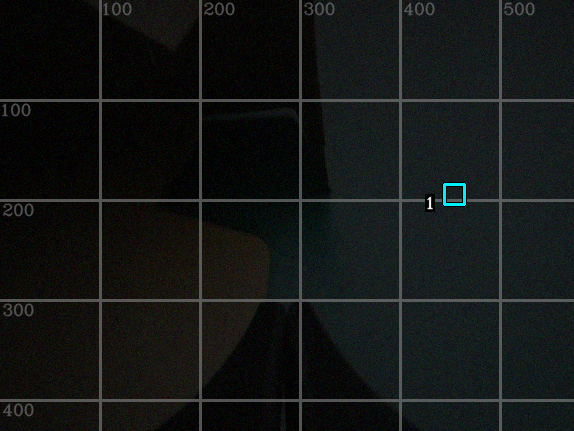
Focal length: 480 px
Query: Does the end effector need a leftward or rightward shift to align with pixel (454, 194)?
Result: Right
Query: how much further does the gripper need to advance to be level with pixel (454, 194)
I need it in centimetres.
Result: Approx. 23.5 cm
